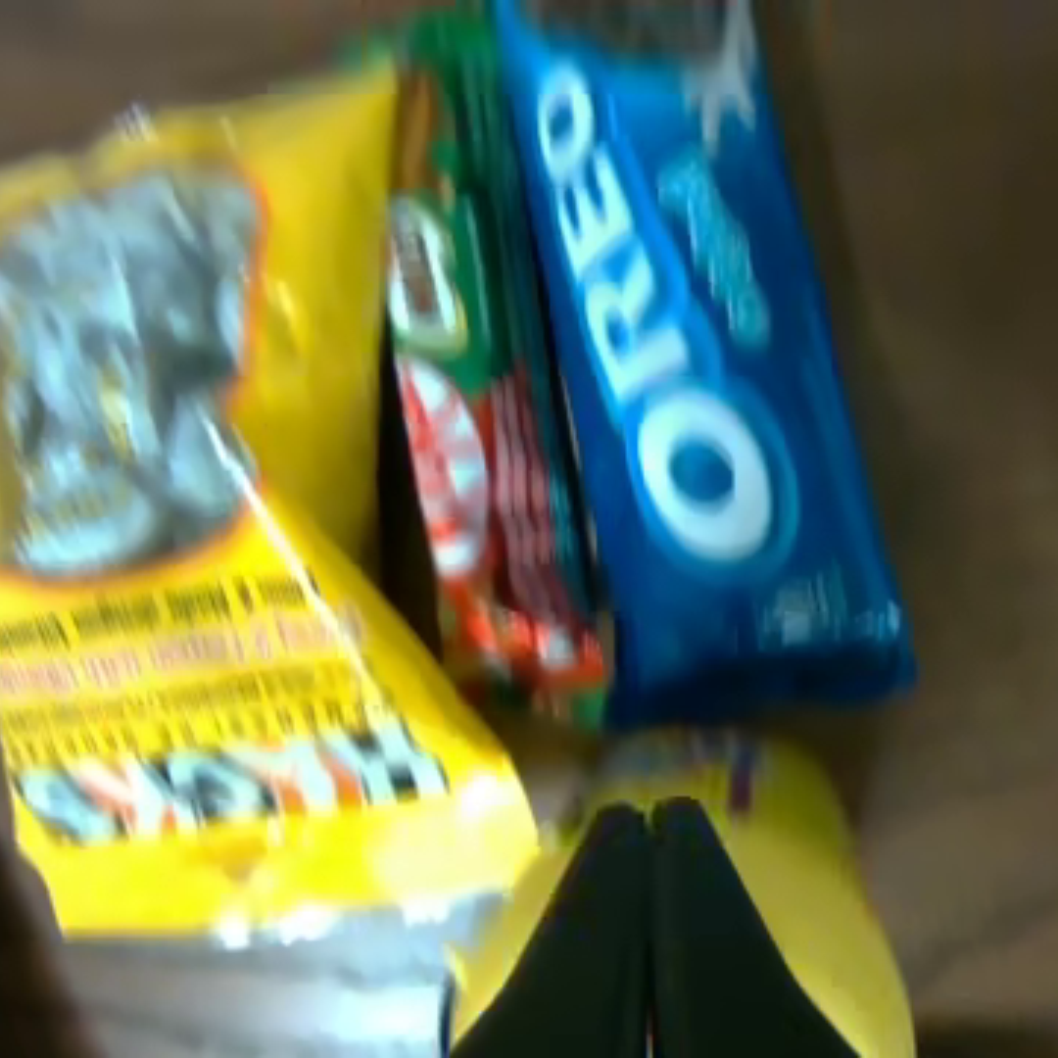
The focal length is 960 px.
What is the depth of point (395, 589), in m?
0.205
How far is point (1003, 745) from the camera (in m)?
0.189
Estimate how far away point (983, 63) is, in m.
0.188
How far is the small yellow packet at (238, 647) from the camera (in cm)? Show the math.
Real size ≈ 15.7 cm
Edges: (142, 123), (291, 932)
Size in the image = √((291 − 142)² + (932 − 123)²) = 823 px
Distance from the camera = focal length × real size ÷ size in the image = 960 × 15.7 ÷ 823 = 18.3 cm
